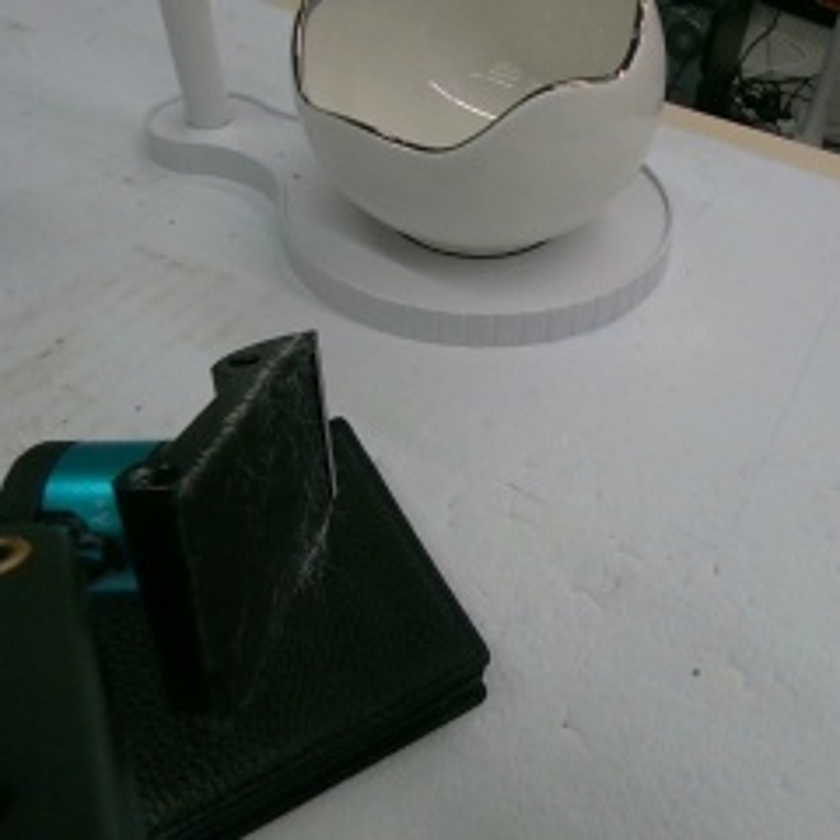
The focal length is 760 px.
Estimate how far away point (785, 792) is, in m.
0.177
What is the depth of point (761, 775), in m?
0.180
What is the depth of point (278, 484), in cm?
9.4
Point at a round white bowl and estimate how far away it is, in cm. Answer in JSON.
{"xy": [484, 99], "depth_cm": 32.6}
